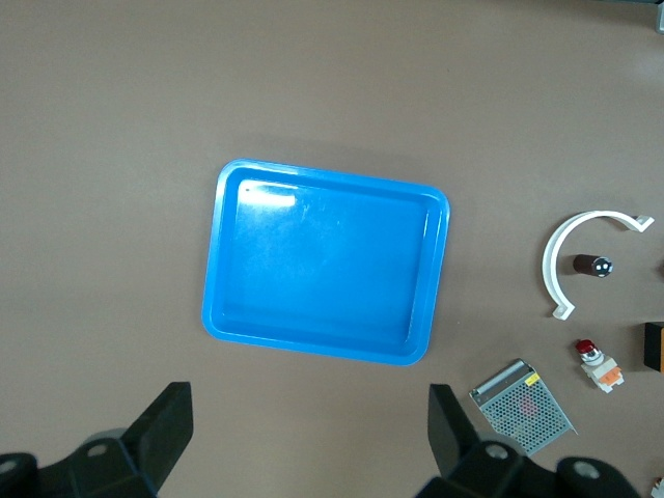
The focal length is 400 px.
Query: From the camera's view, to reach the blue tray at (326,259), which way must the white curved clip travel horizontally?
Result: left
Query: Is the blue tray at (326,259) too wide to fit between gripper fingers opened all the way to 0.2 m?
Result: yes
